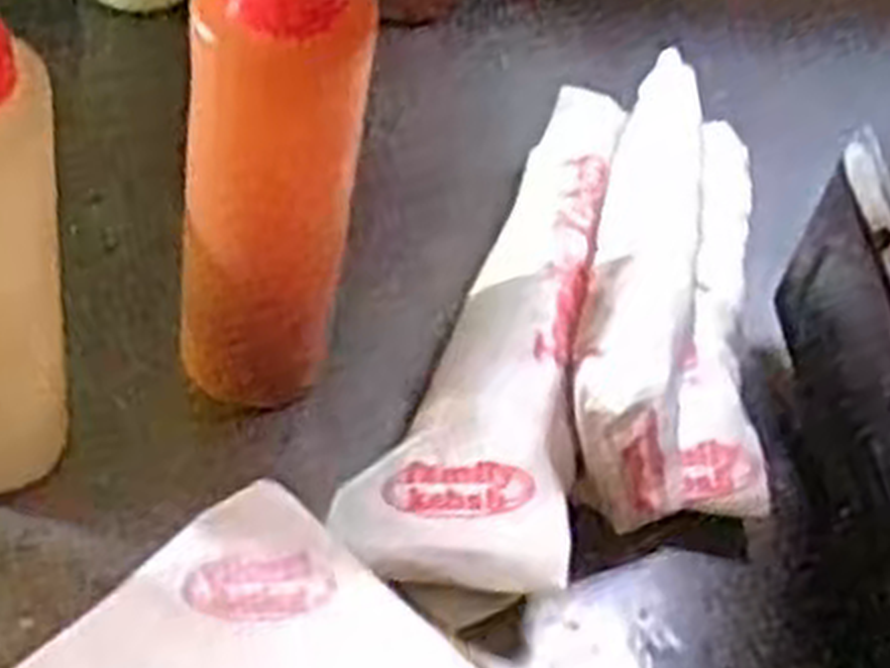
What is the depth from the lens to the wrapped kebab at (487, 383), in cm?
58.9
